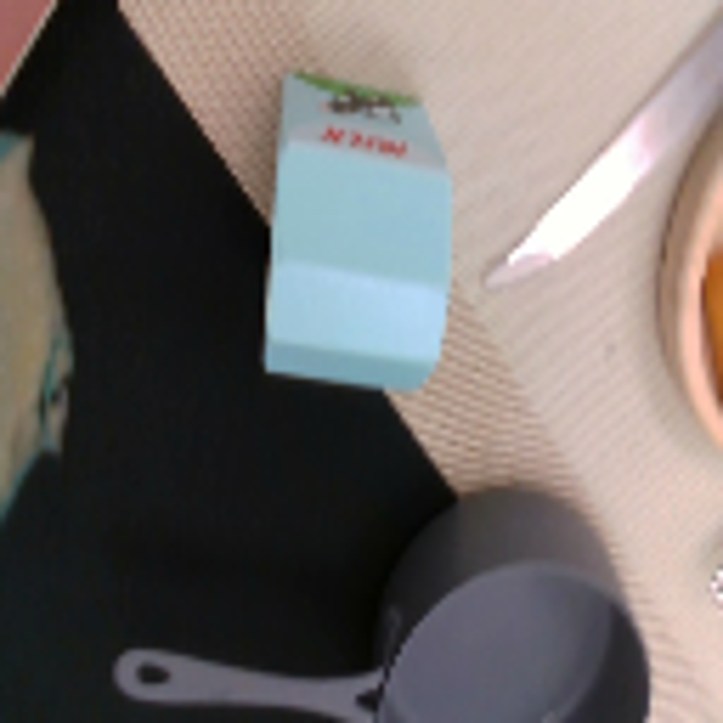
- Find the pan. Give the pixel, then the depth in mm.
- (511, 624), 308 mm
